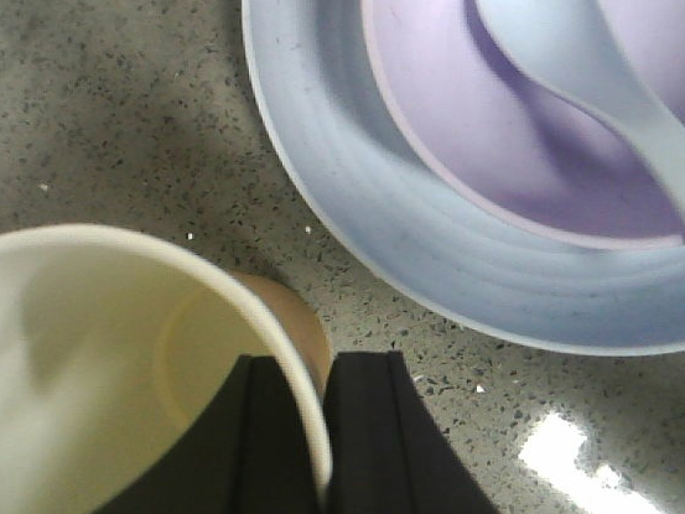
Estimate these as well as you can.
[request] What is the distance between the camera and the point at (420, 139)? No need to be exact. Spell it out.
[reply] sixteen centimetres
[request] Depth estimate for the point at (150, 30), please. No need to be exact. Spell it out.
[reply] twenty-three centimetres
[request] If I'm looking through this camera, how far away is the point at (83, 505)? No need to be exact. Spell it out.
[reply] fourteen centimetres
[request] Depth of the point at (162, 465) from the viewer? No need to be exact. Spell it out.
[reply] seven centimetres
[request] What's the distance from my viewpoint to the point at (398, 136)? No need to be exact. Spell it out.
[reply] twenty-one centimetres
